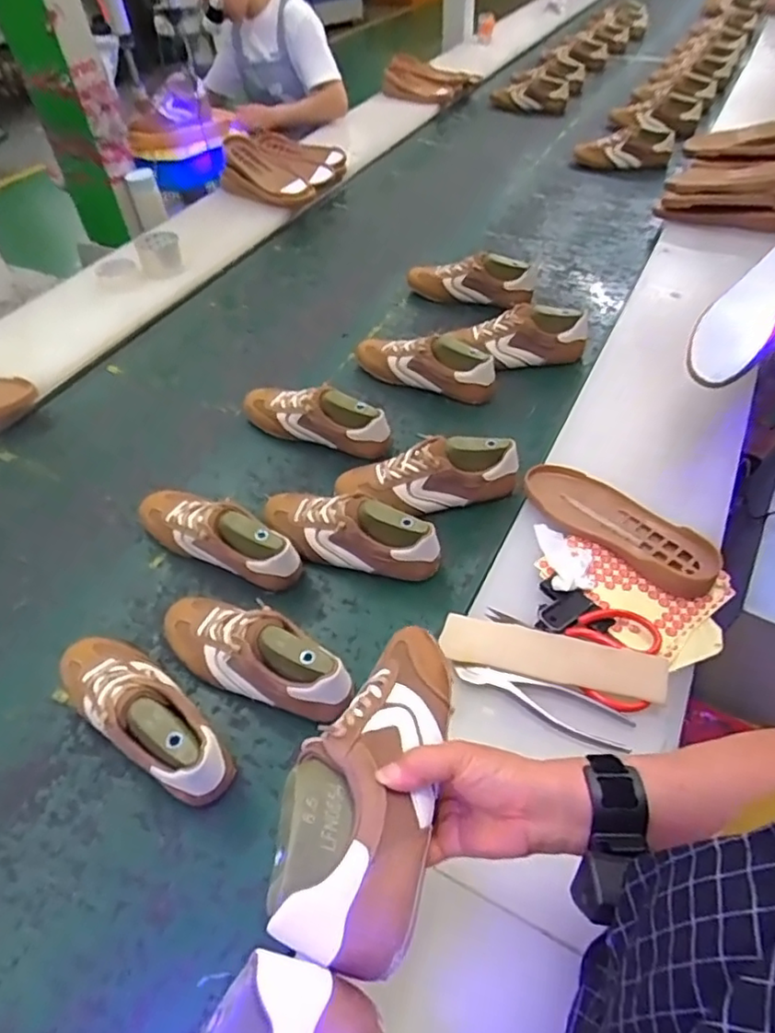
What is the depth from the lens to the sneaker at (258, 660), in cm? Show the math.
Opposite edges: (163, 621), (353, 687)
Physical size across the line of sight ≈ 23.1 cm
Size in the image = √((353 - 163)² + (687 - 621)²) = 201 px
Focal length ≈ 610 px
Distance from the camera = focal length × physical size / size in the image = 610 × 23.1 / 201 = 70.1 cm
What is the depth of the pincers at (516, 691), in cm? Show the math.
Opposite edges: (455, 665), (630, 752)
Physical size across the line of sight ≈ 20.1 cm
Size in the image = √((630 - 455)² + (752 - 665)²) = 195 px
Distance from the camera = focal length × physical size / size in the image = 610 × 20.1 / 195 = 62.9 cm
